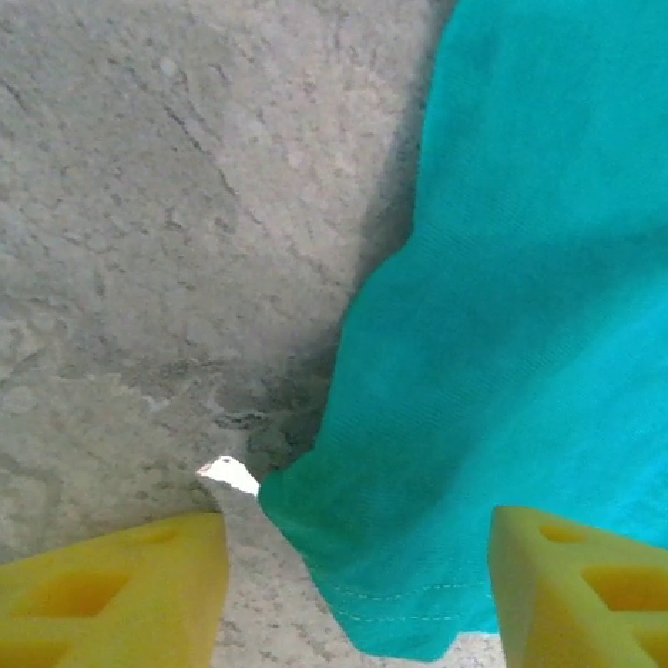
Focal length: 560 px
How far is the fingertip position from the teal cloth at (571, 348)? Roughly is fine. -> 5 cm
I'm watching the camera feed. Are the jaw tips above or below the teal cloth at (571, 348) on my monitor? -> below
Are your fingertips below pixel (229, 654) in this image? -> no
